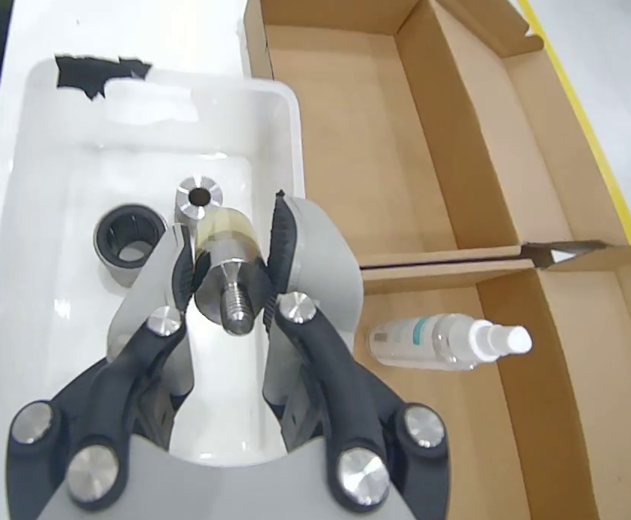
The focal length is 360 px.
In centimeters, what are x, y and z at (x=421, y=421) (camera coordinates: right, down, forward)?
(2.1, 3.2, 7.8)

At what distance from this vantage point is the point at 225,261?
111mm

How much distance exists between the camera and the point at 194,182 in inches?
10.88

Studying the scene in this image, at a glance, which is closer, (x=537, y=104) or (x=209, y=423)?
(x=209, y=423)

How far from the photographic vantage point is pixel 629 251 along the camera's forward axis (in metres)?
0.384

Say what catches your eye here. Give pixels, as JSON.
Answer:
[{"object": "clear plastic bin", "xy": [270, 92]}]

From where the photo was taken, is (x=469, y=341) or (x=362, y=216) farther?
(x=362, y=216)

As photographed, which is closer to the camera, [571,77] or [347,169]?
[347,169]

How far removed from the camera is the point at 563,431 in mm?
345

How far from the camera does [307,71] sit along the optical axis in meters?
0.403

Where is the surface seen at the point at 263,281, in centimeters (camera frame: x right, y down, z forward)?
(-1.7, 0.7, 11.3)

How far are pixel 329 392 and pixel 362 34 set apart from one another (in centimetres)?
49.2

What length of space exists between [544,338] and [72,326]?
1.323 feet

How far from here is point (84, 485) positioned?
0.052 meters

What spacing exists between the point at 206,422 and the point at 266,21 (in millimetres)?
428

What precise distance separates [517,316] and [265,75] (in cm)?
33.0

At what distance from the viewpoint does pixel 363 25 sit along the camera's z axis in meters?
0.440

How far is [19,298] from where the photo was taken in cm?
21.1
